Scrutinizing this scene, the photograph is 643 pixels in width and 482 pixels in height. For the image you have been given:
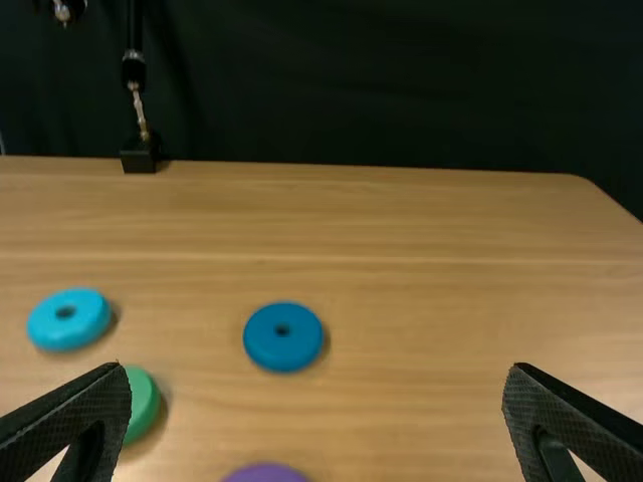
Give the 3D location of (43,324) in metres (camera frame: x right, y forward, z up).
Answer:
(-0.223, 0.317, -0.068)

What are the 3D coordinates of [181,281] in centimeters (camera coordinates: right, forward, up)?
(-13.5, 39.2, -3.9)

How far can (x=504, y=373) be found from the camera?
0.32 metres

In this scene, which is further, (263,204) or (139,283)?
(263,204)

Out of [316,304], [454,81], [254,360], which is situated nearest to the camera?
[254,360]

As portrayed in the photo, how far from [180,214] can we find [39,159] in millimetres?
292

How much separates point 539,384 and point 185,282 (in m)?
0.36

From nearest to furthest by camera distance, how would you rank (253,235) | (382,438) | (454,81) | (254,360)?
1. (382,438)
2. (254,360)
3. (253,235)
4. (454,81)

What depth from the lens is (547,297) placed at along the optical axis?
1.300 ft

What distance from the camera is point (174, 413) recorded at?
28.2 centimetres

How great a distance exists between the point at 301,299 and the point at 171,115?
0.45 meters

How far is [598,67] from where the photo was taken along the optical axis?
59.0 centimetres

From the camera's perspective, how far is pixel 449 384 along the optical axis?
0.31m

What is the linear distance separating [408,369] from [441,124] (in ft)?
1.53

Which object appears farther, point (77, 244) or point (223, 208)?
point (223, 208)

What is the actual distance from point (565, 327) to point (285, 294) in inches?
10.54

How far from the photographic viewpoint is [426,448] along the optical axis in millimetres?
270

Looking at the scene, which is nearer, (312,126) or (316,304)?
(316,304)

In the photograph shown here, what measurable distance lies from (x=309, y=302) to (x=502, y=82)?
0.49m

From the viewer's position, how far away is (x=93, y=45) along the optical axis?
58.8 centimetres

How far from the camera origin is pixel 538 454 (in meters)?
0.08

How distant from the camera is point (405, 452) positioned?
0.27m

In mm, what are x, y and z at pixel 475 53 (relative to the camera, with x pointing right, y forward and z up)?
(243, 585, 287)
